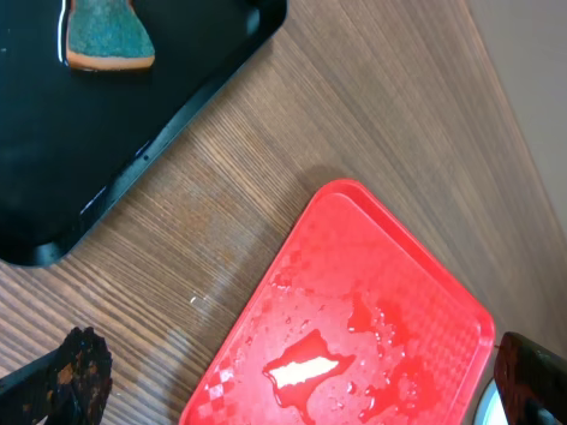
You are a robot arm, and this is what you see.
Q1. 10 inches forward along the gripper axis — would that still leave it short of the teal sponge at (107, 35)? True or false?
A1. false

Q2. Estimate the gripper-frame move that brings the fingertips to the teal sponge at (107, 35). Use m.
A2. left by 0.121 meters, up by 0.068 meters, forward by 0.197 meters

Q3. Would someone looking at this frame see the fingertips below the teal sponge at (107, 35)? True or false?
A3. true

